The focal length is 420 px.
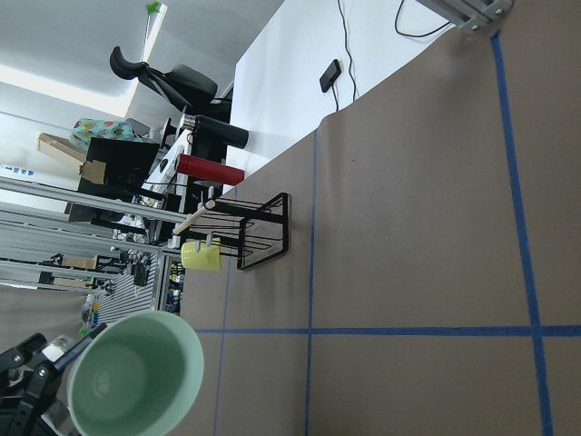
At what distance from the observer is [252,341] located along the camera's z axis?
0.922m

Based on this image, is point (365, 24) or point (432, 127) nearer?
point (432, 127)

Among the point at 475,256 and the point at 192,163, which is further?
the point at 192,163

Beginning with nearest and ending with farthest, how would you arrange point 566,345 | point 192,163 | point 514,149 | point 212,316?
point 566,345 < point 514,149 < point 212,316 < point 192,163

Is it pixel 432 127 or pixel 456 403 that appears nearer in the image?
pixel 456 403

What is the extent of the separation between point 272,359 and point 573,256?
590mm

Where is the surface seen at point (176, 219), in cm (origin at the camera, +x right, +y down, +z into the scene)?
(-39.5, 1.0, 145.1)

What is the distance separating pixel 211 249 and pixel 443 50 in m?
0.599

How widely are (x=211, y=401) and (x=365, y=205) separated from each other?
0.695 meters

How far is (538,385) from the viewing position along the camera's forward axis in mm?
394

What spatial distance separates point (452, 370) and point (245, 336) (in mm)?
569

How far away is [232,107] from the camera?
5.556 feet

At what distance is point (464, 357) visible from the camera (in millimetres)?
468

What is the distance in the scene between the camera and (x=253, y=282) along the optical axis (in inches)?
38.32

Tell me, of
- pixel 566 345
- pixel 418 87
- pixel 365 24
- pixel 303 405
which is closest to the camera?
pixel 566 345

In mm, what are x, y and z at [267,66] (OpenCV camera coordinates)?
(-81, -518, 1449)

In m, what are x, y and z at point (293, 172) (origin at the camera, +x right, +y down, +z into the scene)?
(0.006, -0.096, 0.905)

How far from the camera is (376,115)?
2.258 feet

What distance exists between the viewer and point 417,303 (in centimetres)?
54.1

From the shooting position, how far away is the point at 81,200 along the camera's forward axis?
4.263 ft

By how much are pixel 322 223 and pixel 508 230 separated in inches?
14.30

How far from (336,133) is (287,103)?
51.0 centimetres

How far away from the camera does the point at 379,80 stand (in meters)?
0.883
